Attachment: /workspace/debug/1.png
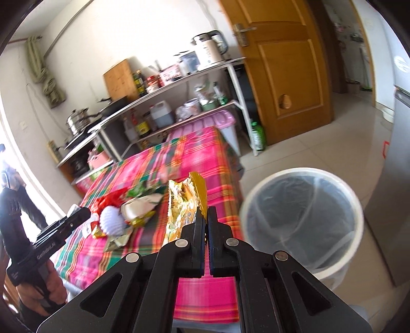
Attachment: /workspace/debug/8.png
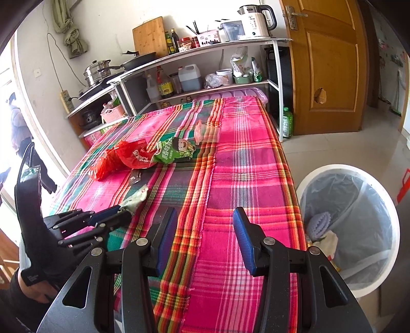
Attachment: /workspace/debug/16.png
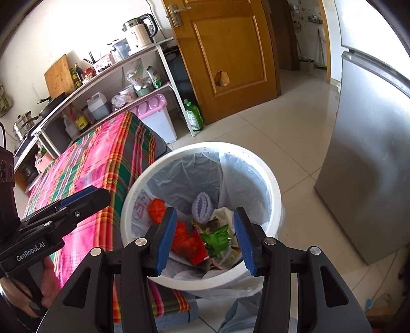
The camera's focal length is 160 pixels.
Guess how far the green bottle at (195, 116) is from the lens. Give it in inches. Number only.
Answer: 43.2
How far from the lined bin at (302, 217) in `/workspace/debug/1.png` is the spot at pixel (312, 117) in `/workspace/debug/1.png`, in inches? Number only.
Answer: 45.9
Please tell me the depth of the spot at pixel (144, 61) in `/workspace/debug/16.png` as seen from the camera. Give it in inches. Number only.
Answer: 38.6
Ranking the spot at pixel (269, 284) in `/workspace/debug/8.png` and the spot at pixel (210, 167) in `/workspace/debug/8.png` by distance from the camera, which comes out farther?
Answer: spot at pixel (210, 167) in `/workspace/debug/8.png`
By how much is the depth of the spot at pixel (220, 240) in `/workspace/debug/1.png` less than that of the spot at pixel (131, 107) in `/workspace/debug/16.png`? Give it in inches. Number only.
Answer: 40.4
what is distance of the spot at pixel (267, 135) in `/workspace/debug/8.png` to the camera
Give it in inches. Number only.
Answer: 10.6
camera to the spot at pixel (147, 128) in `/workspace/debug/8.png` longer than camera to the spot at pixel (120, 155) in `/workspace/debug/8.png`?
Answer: yep
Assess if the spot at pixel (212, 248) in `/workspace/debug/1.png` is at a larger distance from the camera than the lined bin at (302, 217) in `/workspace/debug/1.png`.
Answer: nope
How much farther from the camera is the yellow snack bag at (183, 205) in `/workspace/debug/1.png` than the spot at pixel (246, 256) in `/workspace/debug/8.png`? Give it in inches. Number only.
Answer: 2.7
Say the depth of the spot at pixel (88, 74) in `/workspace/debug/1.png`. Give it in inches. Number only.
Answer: 41.0
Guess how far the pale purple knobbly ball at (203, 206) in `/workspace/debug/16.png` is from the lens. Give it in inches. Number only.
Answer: 13.4
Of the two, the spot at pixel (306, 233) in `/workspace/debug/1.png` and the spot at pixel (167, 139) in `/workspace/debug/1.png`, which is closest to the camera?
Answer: spot at pixel (306, 233) in `/workspace/debug/1.png`
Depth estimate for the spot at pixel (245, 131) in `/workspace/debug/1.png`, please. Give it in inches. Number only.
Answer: 51.5
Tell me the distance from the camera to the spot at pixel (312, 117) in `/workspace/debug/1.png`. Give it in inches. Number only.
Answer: 42.3
